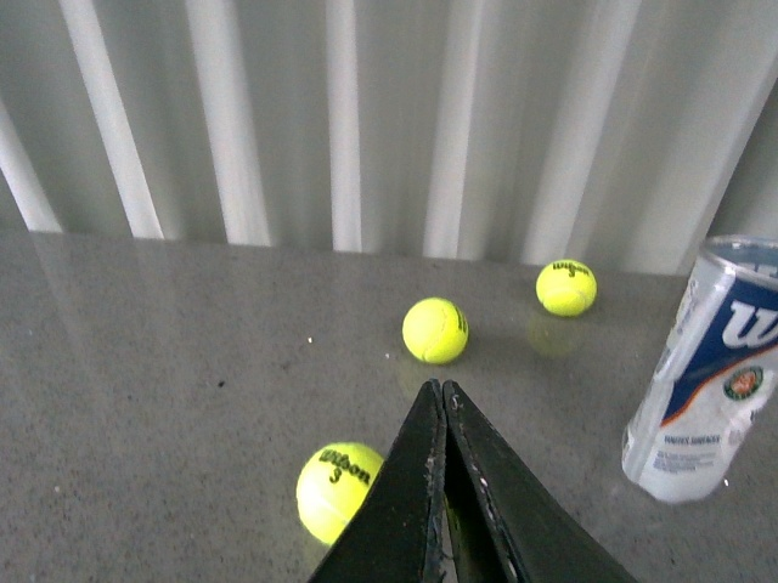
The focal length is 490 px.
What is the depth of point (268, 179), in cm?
65.0
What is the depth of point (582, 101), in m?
0.570
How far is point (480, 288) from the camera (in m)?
0.644
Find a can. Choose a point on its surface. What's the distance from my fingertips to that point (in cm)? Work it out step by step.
Where the fingertips would meet: pixel (431, 400), depth: about 10.2 cm
Can: pixel (714, 377), depth: about 32.1 cm
Forward = object depth - fingertip depth = 32.1 - 10.2 = 21.9 cm
Right of the fingertips: about 20.9 cm
Down from the fingertips: about 3.1 cm
Distance = sqrt(forward^2 + right^2 + down^2) = sqrt(21.9^2 + 20.9^2 + 3.1^2) = 30.4 cm
